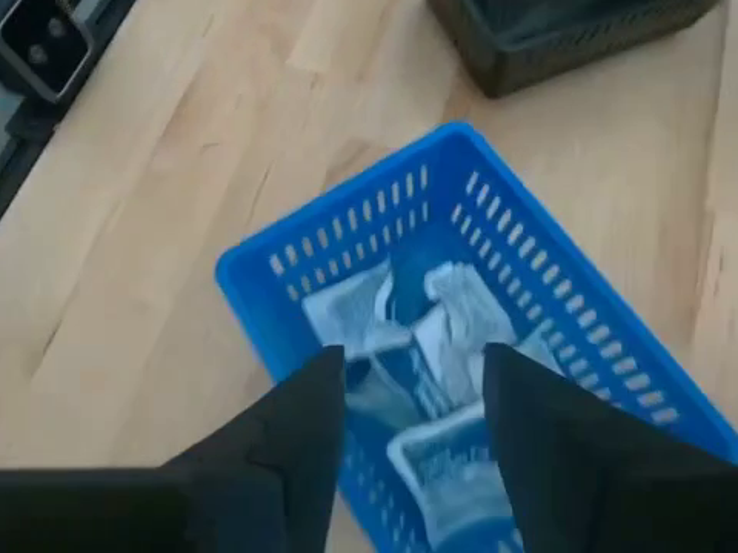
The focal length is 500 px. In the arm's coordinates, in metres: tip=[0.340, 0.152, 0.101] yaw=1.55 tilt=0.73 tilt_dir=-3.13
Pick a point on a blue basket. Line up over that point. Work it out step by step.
Blue basket: pixel (442, 192)
Going straight down, the gripper lands at: (407, 416)
Gap right in the picture ~ 0.017 m
Gap up in the picture ~ 0.094 m
Picture right, in the arm's axes = (cos(yaw), sin(yaw)) = (cos(1.55), sin(1.55)) = (0.021, 1.000)
Picture up, in the arm's axes = (-sin(yaw), cos(yaw)) = (-1.000, 0.021)
Move = gap right * picture right + gap up * picture up = 0.017 * (0.021, 1.000) + 0.094 * (-1.000, 0.021) = (-0.094, 0.019) m
New position = tip + move = (0.340, 0.152) + (-0.094, 0.019) = (0.246, 0.171) m
Distance to move = sqrt((-0.094)**2 + 0.019**2) = 0.096 m
Already lined up (within 0.02 m)? 0.096 >= 0.02, so no
